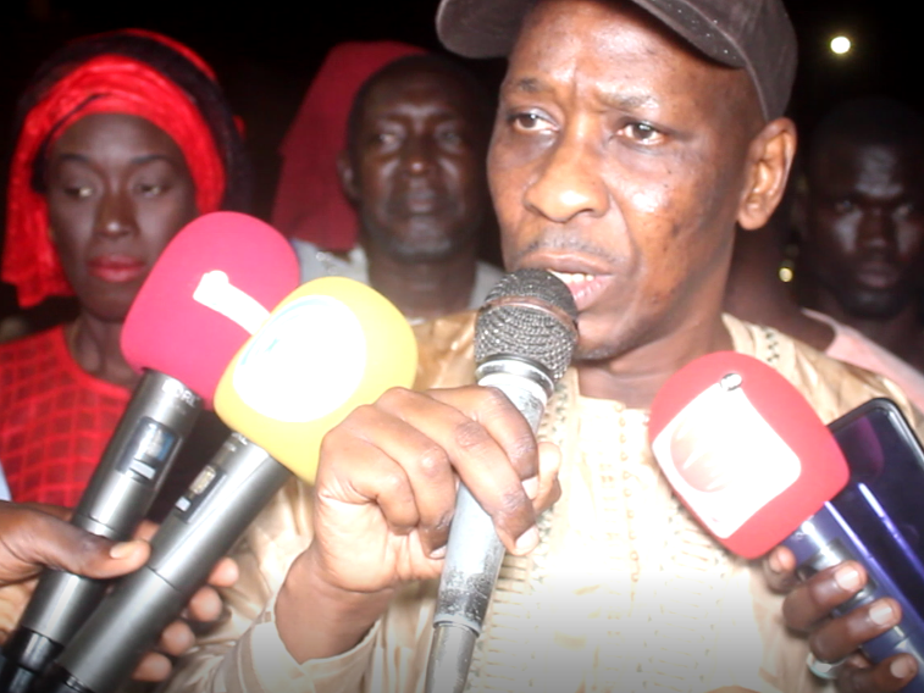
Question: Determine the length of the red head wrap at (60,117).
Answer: 274 mm

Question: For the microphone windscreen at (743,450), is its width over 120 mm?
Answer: No

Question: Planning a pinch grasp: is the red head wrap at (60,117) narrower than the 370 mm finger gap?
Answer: Yes

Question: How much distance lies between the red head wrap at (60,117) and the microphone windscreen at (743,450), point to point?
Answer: 725 mm

